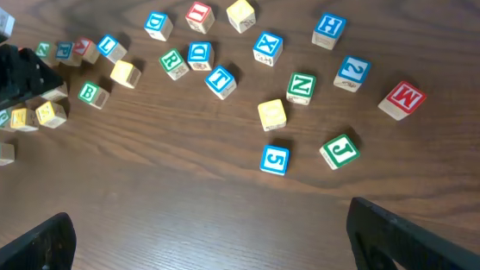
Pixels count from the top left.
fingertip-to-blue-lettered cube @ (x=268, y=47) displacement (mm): 87 to the right, 12 up and 313 forward
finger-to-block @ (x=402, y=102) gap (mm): 327
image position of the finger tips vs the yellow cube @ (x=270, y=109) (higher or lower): lower
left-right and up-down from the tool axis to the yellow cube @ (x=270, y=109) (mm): 85 to the right and 56 down
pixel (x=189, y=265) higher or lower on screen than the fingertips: lower
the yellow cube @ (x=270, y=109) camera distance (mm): 354
